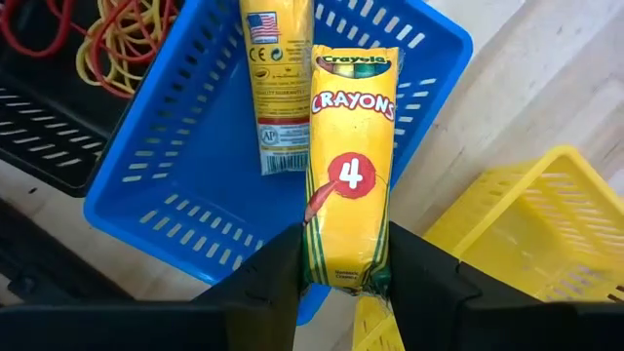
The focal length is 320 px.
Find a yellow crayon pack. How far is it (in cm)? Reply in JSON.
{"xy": [356, 72], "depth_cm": 11.0}
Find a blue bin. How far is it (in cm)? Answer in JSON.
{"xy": [182, 199], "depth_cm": 18.0}
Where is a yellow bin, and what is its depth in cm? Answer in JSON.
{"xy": [531, 225], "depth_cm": 20.4}
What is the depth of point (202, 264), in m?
0.144
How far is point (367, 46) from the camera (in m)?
0.168
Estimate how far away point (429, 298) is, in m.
0.071
